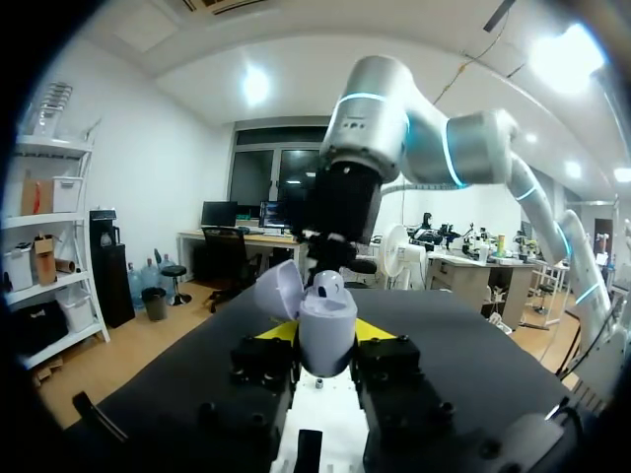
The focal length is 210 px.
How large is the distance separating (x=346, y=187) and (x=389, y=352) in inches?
6.30

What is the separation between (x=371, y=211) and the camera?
199 mm

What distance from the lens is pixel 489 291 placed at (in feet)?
4.222

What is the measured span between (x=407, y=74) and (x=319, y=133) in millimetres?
3067

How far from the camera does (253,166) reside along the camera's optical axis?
3.081m

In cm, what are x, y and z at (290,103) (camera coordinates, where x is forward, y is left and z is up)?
(233.9, 46.8, 185.8)

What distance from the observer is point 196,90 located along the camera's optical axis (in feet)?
5.371

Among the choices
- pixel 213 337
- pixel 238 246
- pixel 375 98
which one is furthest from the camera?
pixel 238 246

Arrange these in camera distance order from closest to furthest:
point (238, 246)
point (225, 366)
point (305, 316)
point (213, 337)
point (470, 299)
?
point (305, 316) < point (225, 366) < point (213, 337) < point (470, 299) < point (238, 246)

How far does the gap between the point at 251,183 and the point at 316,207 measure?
325.1cm

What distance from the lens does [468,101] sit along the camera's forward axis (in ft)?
5.157

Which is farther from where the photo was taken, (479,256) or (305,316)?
(479,256)

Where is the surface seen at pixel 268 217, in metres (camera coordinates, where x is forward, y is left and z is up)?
(2.509, 0.700, 0.296)

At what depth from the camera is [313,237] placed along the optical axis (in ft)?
0.680

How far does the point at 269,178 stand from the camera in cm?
307.1

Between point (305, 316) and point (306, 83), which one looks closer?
point (305, 316)

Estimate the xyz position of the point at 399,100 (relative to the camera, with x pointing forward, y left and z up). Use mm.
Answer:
(193, -89, 167)

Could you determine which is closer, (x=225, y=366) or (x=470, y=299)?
(x=225, y=366)

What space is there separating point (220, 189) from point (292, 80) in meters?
2.099

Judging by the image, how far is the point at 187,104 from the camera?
1.906 m

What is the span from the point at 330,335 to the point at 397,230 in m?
1.216

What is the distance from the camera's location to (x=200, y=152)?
244.6 centimetres

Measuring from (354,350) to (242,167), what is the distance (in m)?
3.562
